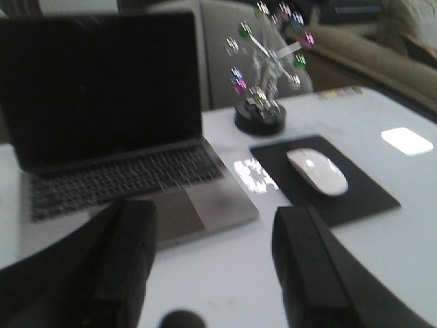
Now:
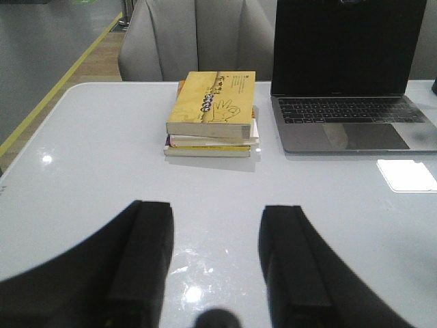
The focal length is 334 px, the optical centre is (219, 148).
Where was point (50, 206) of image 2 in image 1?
out of view
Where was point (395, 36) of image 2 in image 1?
[173, 73]
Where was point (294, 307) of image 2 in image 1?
on the gripper
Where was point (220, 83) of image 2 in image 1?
out of view
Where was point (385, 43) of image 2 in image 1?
[164, 82]
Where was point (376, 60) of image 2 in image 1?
[159, 104]
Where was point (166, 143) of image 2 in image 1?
out of view
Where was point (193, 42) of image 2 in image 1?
out of view
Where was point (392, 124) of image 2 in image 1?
[187, 189]
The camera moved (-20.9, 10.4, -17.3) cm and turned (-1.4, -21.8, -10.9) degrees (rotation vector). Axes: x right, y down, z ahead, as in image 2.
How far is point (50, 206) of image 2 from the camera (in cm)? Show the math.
Match in image 1: out of view, so can't triangulate
Estimated depth ≈ 50.2 cm
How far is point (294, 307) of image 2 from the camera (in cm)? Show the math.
Match in image 1: it moves with the camera, so can't triangulate
Estimated depth ≈ 7.0 cm
